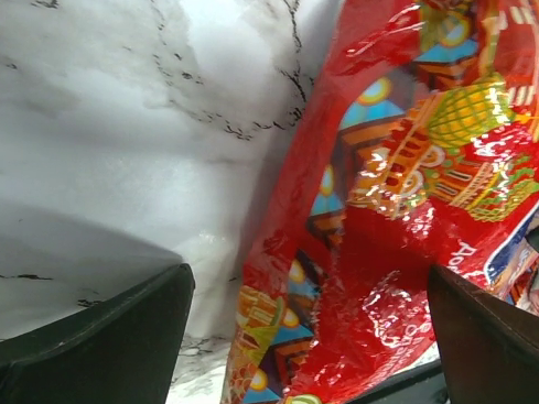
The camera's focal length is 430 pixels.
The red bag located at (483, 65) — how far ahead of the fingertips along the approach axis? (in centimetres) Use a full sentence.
The approach depth from the fingertips to the red bag located at (483, 65) is about 1.2 centimetres.

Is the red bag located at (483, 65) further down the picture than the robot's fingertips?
No.

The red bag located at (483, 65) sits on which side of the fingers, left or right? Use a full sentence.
From the hand's current position, the red bag located at (483, 65) is to the right.

